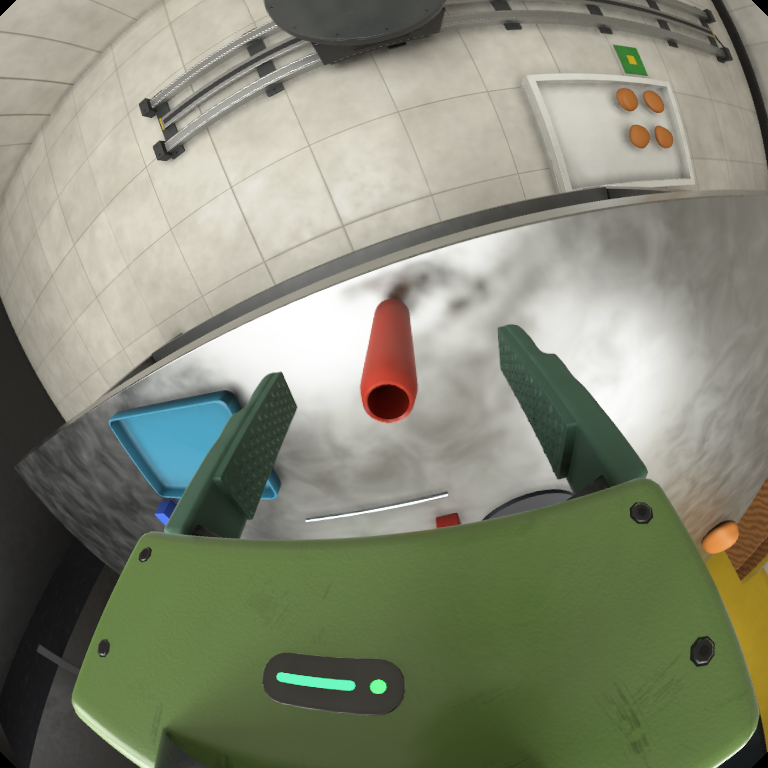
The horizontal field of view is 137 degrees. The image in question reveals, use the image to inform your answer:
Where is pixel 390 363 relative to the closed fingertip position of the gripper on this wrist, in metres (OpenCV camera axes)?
(0.000, -0.001, -0.021)

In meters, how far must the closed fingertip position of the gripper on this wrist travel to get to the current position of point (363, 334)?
0.082

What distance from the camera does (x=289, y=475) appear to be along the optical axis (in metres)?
0.299

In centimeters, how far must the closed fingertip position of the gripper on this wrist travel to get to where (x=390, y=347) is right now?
1.2

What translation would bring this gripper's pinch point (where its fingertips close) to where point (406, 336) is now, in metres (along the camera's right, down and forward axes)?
(0.008, -0.017, 0.011)

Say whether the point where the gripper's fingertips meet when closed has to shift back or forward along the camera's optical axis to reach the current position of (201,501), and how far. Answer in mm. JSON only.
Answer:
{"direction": "back", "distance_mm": 65}

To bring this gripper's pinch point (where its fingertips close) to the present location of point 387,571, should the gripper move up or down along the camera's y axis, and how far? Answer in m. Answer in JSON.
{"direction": "down", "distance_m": 0.034}

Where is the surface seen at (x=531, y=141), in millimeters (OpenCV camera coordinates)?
(475, -781, 748)

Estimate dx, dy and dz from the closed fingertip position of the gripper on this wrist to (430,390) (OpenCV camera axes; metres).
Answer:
(0.033, 0.012, 0.097)

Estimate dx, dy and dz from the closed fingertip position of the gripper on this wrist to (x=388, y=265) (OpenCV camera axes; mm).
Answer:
(0, -69, 50)

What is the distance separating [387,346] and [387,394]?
0.074 ft

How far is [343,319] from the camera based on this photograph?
0.216 m

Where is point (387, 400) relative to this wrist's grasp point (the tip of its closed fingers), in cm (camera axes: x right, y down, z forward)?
(-0.1, 1.4, -0.3)

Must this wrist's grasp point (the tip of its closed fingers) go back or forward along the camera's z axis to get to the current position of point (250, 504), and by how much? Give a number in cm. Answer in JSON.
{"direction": "back", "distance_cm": 4.6}

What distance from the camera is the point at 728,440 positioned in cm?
27.0

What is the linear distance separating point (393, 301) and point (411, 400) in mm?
99

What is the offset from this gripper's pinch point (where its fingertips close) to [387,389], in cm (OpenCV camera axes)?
(-0.1, 0.9, 0.5)

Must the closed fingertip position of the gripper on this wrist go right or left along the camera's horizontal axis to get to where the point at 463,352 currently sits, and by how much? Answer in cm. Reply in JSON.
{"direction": "right", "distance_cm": 5.4}

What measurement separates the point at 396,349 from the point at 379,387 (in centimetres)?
2.2

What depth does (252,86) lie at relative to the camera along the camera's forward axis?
0.642m
